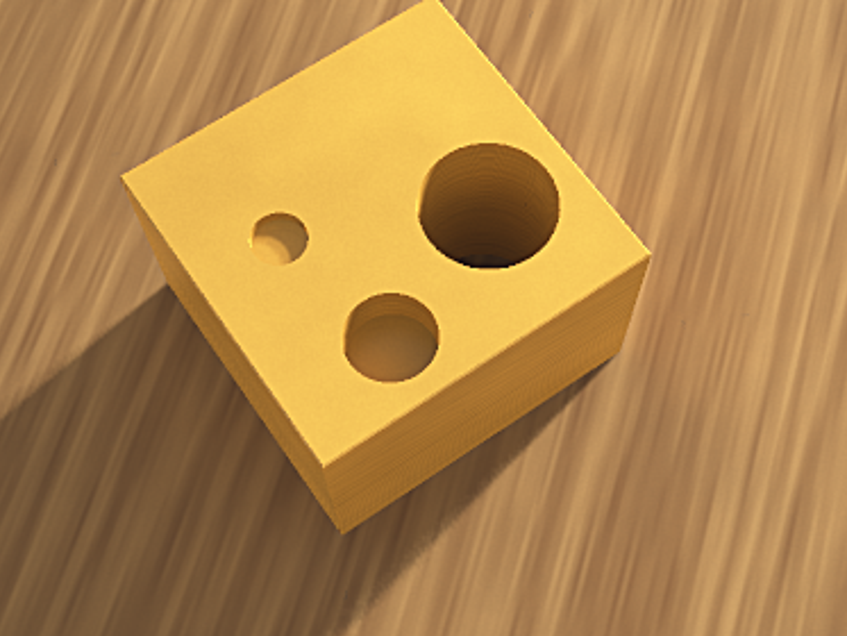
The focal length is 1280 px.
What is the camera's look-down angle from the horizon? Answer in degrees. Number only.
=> 65
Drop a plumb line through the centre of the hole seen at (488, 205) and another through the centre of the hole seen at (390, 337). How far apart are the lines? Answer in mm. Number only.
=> 42
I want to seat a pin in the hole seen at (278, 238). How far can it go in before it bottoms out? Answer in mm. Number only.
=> 4
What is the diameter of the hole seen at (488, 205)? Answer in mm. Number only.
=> 35
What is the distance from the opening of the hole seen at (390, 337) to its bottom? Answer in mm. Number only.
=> 12
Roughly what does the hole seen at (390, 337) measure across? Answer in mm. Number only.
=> 23
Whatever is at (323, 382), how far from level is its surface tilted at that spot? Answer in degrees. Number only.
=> 0
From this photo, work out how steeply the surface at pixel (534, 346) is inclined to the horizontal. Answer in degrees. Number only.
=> 90
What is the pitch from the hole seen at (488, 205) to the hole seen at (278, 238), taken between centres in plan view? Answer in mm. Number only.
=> 52
